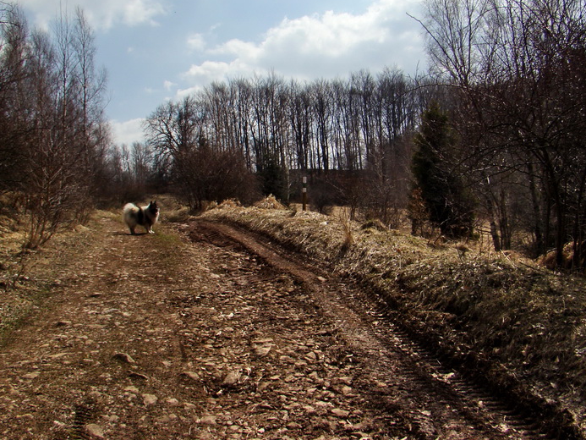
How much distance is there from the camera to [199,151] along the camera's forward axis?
26632mm

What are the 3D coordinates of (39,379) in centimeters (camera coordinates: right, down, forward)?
(-201, 126, 348)

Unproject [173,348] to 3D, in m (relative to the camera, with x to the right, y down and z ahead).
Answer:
(-1.16, 1.25, 4.22)

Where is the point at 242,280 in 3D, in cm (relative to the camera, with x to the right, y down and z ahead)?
(-82, 98, 702)

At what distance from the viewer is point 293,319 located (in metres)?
5.06

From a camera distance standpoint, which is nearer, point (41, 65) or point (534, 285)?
point (534, 285)

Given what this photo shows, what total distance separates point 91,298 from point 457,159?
592 cm

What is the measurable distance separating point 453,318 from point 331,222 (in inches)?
248

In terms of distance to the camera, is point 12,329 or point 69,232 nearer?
point 12,329

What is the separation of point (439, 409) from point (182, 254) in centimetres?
726

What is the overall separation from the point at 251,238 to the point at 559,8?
8224 millimetres

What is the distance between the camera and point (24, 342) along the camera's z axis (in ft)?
14.1

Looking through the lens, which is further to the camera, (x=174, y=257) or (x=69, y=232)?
(x=69, y=232)

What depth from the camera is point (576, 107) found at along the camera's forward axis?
16.2 ft

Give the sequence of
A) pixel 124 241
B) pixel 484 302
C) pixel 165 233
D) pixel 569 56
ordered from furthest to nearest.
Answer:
1. pixel 165 233
2. pixel 124 241
3. pixel 569 56
4. pixel 484 302

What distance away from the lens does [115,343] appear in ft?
14.1

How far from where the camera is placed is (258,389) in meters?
3.46

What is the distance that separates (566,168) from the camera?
573 centimetres

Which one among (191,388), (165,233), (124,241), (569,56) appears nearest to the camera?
(191,388)

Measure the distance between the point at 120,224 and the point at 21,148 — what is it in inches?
480

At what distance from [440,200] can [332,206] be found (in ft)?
61.4

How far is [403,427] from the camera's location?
2.88 metres

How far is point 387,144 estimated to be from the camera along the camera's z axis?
146ft
